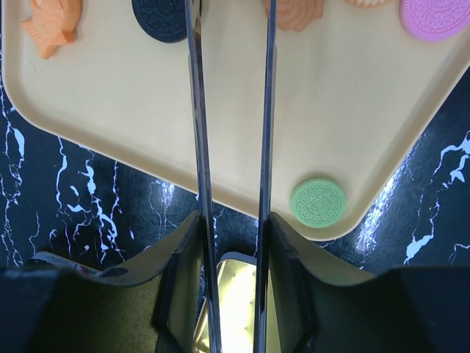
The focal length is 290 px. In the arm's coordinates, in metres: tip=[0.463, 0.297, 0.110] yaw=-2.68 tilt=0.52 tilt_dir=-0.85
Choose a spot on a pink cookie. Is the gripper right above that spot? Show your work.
Pink cookie: pixel (429, 20)
Going straight down, the gripper lands at: (252, 161)
Offset right in the picture: about 0.109 m
Offset up in the picture: about 0.099 m
Picture right, in the arm's axes = (cos(yaw), sin(yaw)) = (cos(-2.68), sin(-2.68)) = (-0.895, -0.445)
Picture up, in the arm's axes = (-sin(yaw), cos(yaw)) = (0.445, -0.895)
Move = offset right * picture right + offset up * picture up = 0.109 * (-0.895, -0.445) + 0.099 * (0.445, -0.895) = (-0.053, -0.137) m
New position = tip + move = (0.463, 0.297) + (-0.053, -0.137) = (0.410, 0.160) m
Length of the move = sqrt((-0.053)^2 + (-0.137)^2) = 0.147 m
Lined up (within 0.02 m)? 0.147 >= 0.02, so no
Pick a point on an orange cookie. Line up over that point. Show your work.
Orange cookie: pixel (294, 14)
Going straight down, the gripper lands at: (252, 161)
Offset right in the picture: about 0.028 m
Offset up in the picture: about 0.103 m
Picture right, in the arm's axes = (cos(yaw), sin(yaw)) = (cos(-2.68), sin(-2.68)) = (-0.895, -0.445)
Picture up, in the arm's axes = (-sin(yaw), cos(yaw)) = (0.445, -0.895)
Move = offset right * picture right + offset up * picture up = 0.028 * (-0.895, -0.445) + 0.103 * (0.445, -0.895) = (0.021, -0.105) m
New position = tip + move = (0.463, 0.297) + (0.021, -0.105) = (0.484, 0.192) m
Length of the move = sqrt(0.021^2 + (-0.105)^2) = 0.107 m
Already lined up (within 0.02 m)? 0.107 >= 0.02, so no
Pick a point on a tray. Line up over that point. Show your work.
Tray: pixel (363, 86)
Going straight down, the gripper lands at: (252, 161)
Offset right in the picture: about 0.078 m
Offset up in the picture: about 0.060 m
Picture right, in the arm's axes = (cos(yaw), sin(yaw)) = (cos(-2.68), sin(-2.68)) = (-0.895, -0.445)
Picture up, in the arm's axes = (-sin(yaw), cos(yaw)) = (0.445, -0.895)
Move = offset right * picture right + offset up * picture up = 0.078 * (-0.895, -0.445) + 0.060 * (0.445, -0.895) = (-0.043, -0.088) m
New position = tip + move = (0.463, 0.297) + (-0.043, -0.088) = (0.420, 0.209) m
Length of the move = sqrt((-0.043)^2 + (-0.088)^2) = 0.098 m
Already lined up (within 0.02 m)? 0.098 >= 0.02, so no
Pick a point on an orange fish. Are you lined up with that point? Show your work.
Orange fish: pixel (51, 26)
Going straight down, the gripper lands at: (252, 161)
Offset right in the picture: about -0.140 m
Offset up in the picture: about 0.101 m
Picture right, in the arm's axes = (cos(yaw), sin(yaw)) = (cos(-2.68), sin(-2.68)) = (-0.895, -0.445)
Picture up, in the arm's axes = (-sin(yaw), cos(yaw)) = (0.445, -0.895)
Move = offset right * picture right + offset up * picture up = -0.140 * (-0.895, -0.445) + 0.101 * (0.445, -0.895) = (0.170, -0.028) m
New position = tip + move = (0.463, 0.297) + (0.170, -0.028) = (0.633, 0.269) m
Length of the move = sqrt(0.170^2 + (-0.028)^2) = 0.172 m
Lined up (within 0.02 m)? 0.172 >= 0.02, so no
